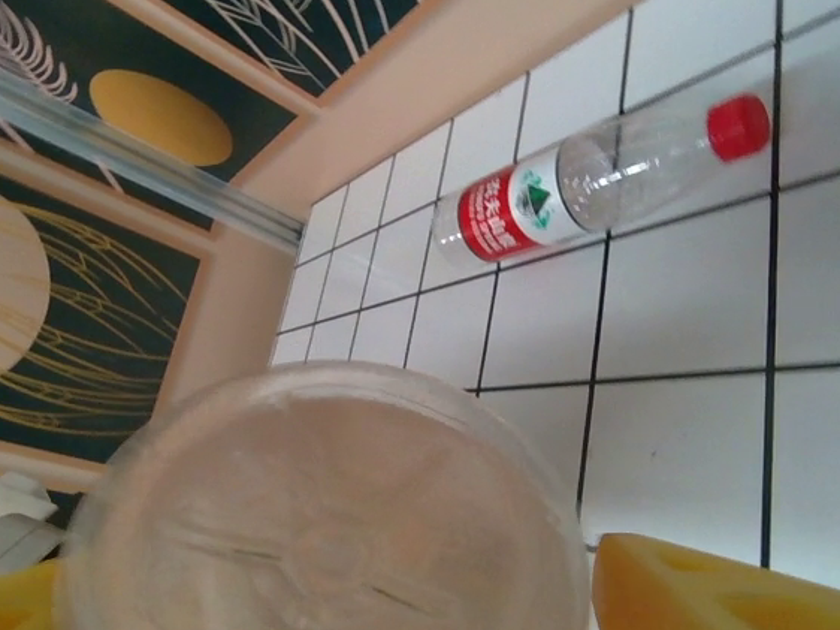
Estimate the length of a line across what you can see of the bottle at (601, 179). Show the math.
Real span ≈ 6.5 cm
Opposite edges: (582, 133), (620, 224)
Span in the image = sqrt((620 - 582)^2 + (224 - 133)^2) = 99 px
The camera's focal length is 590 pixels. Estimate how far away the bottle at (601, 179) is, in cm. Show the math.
Depth = focal length * real span / span in the image = 590 * 6.5 / 99 = 38.7 cm
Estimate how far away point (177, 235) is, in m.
0.837
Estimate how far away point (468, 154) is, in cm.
56.6
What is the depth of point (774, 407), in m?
0.279
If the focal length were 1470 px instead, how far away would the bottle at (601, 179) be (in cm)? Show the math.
Depth = focal length * real span / span in the image = 1470 * 6.5 / 99 = 96.5 cm
